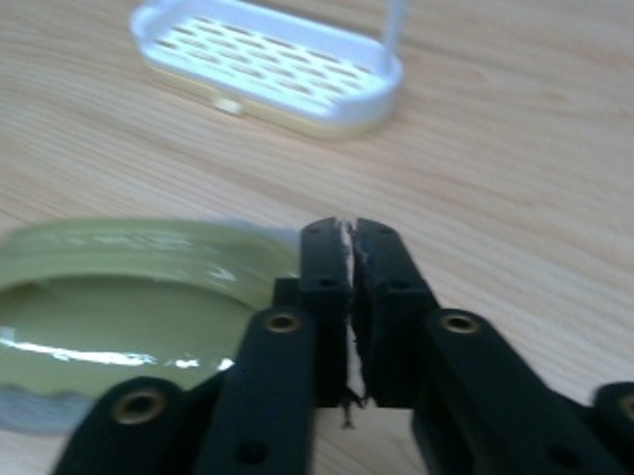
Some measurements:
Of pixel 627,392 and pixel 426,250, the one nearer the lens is pixel 627,392.
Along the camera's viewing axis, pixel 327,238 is 101 mm out.
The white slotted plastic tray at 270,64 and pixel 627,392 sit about 240 mm from each other.
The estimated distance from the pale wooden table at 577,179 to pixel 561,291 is 72 mm.
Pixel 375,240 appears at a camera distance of 98 mm.
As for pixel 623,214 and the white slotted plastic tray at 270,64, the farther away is the white slotted plastic tray at 270,64.
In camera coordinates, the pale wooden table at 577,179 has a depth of 222 mm.
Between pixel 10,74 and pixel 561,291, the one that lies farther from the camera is pixel 10,74.
